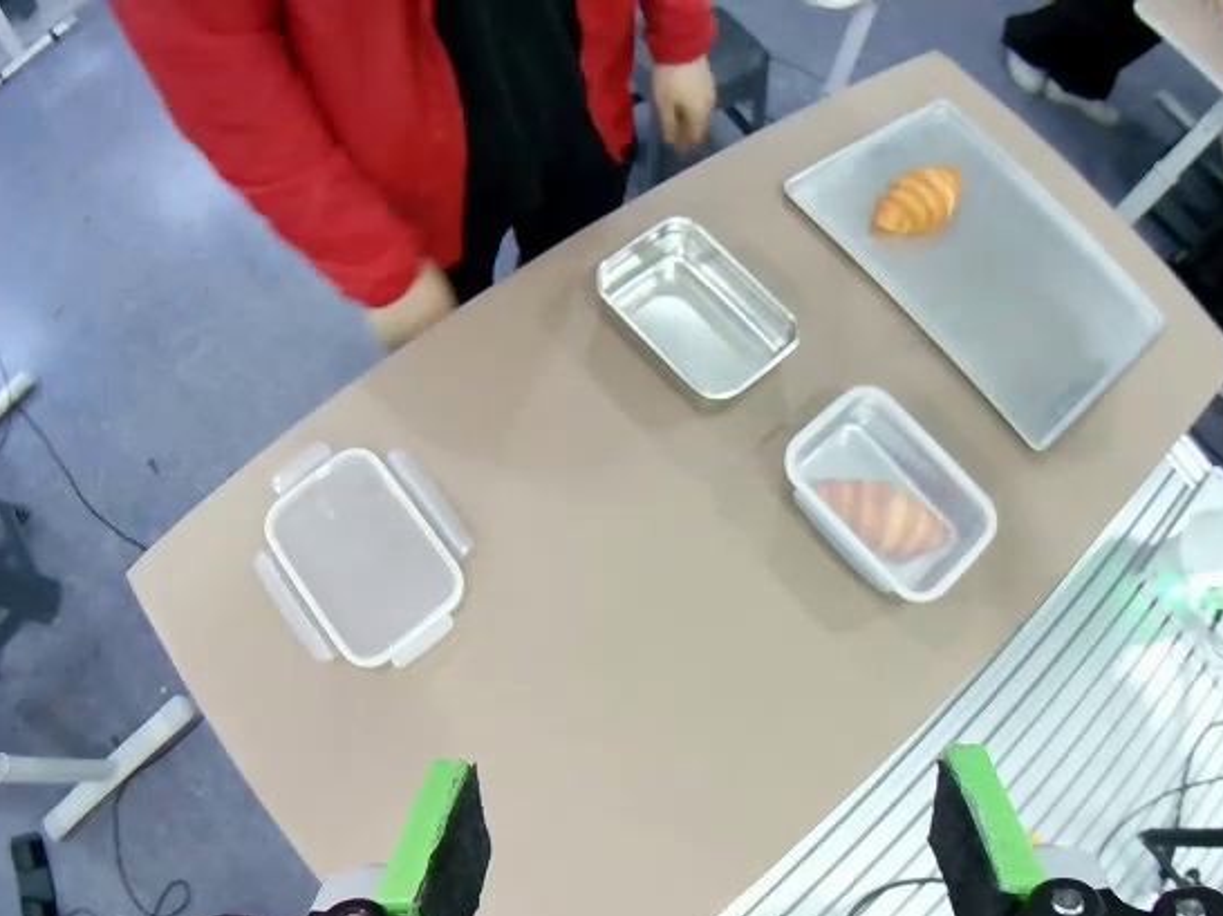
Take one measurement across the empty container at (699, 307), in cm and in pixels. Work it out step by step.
Real size ≈ 18.5 cm
Opposite edges: (630, 243), (762, 374)
Apparent size = √((762 − 630)² + (374 − 243)²) = 186 px
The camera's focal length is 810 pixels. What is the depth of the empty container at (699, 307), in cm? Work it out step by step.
Depth = focal length × real size ÷ apparent size = 810 × 18.5 ÷ 186 = 80.6 cm
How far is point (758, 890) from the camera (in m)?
0.798
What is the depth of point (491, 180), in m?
0.732
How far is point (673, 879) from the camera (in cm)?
65.8
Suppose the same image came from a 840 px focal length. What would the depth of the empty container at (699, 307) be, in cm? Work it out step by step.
Depth = focal length × real size ÷ apparent size = 840 × 18.5 ÷ 186 = 83.5 cm
